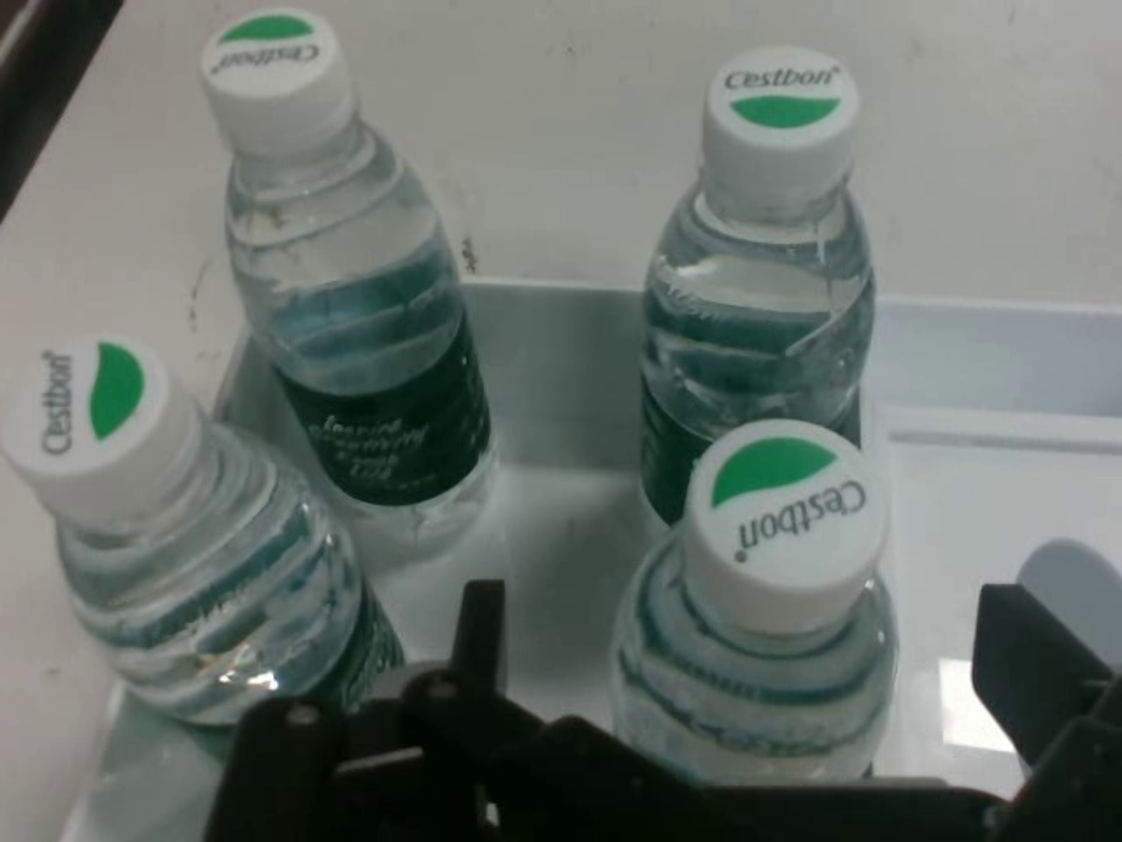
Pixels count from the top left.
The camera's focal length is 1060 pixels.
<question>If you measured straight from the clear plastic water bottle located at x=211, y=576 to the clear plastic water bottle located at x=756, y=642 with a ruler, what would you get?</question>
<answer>~4.4 in</answer>
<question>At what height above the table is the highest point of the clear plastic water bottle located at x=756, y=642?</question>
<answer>Its top is 7.6 in up.</answer>
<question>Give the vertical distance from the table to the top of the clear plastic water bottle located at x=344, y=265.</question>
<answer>Its top is 7.5 in up.</answer>
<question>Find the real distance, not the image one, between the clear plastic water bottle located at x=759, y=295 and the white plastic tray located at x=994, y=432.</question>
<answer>Somewhere around 3.8 in.</answer>
